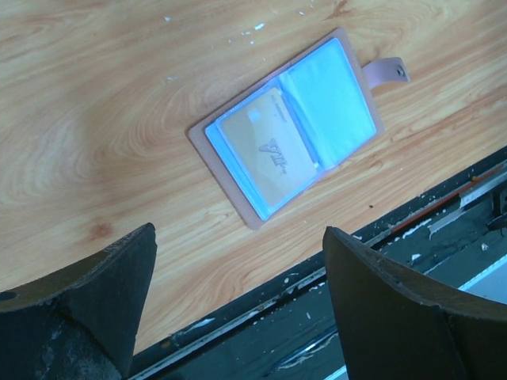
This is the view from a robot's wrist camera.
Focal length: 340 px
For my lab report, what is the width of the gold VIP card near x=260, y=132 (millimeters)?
I'd put it at 55 mm.

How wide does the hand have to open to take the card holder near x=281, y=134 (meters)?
I'd estimate 0.099 m.

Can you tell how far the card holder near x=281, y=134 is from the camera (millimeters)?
Around 282 mm.

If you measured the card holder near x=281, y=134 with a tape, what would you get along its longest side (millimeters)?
It comes to about 178 mm.

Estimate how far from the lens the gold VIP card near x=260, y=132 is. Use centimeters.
That's 27.5 cm.

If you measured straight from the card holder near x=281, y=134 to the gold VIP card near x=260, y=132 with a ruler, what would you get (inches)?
I get 0.8 in.

